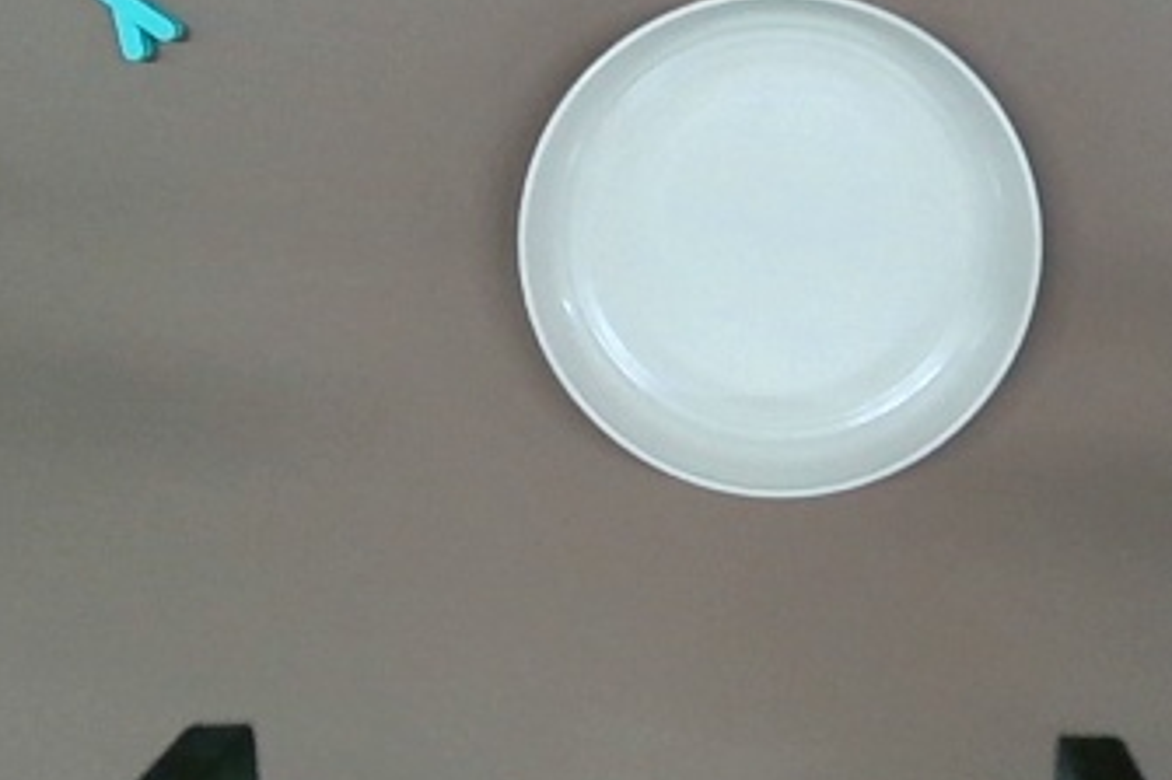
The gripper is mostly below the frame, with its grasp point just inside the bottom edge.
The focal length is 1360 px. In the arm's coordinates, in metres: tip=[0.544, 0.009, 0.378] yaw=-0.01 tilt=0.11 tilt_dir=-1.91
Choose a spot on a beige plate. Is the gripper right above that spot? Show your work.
Beige plate: pixel (778, 243)
Going straight down, the gripper lands at: (754, 213)
Gap right in the picture ≈ 0.009 m
Gap up in the picture ≈ -0.012 m
Picture right, in the arm's axes = (cos(yaw), sin(yaw)) = (cos(-0.01), sin(-0.01)) = (1.000, -0.010)
Picture up, in the arm's axes = (-sin(yaw), cos(yaw)) = (0.010, 1.000)
Move = gap right × picture right + gap up × picture up = 0.009 × (1.000, -0.010) + (-0.012) × (0.010, 1.000) = (0.009, -0.012) m
New position = tip + move = (0.544, 0.009) + (0.009, -0.012) = (0.553, -0.003) m
Length of the move = √(0.009² + (-0.012)²) = 0.015 m
Lined up (within 0.02 m)? 0.015 < 0.02, so yes
